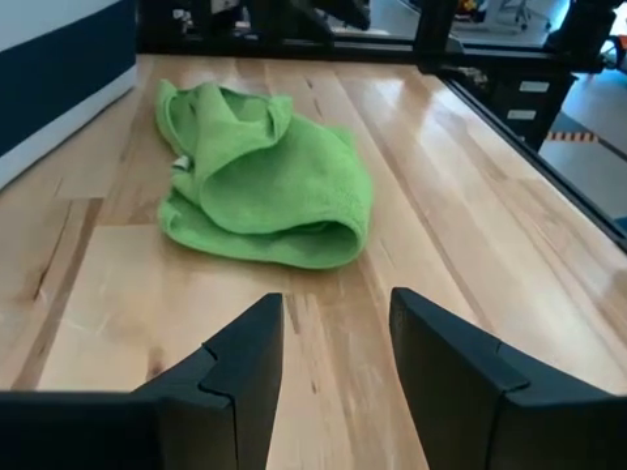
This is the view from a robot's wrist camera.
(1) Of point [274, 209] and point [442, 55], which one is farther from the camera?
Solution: point [442, 55]
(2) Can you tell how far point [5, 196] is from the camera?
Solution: about 11 inches
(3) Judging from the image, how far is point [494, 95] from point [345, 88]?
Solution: about 10 inches
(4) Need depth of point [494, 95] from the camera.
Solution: about 25 inches
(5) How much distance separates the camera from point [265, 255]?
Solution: about 10 inches
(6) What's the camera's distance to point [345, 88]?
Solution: about 20 inches
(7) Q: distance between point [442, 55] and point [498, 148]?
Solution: about 8 inches
